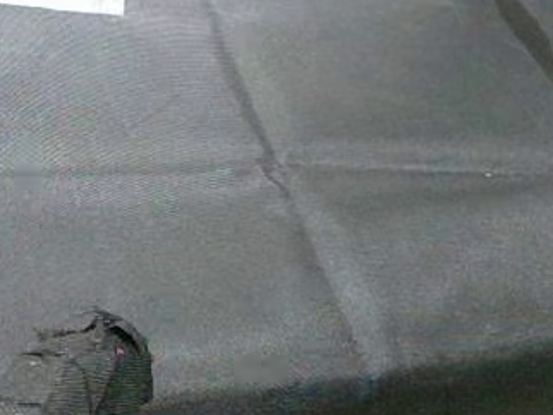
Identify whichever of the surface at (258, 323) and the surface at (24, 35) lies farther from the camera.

the surface at (24, 35)

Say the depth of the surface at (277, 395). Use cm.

17.6 cm

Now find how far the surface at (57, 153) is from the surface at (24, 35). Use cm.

4.9 cm

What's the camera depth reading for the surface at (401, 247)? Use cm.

21.5 cm

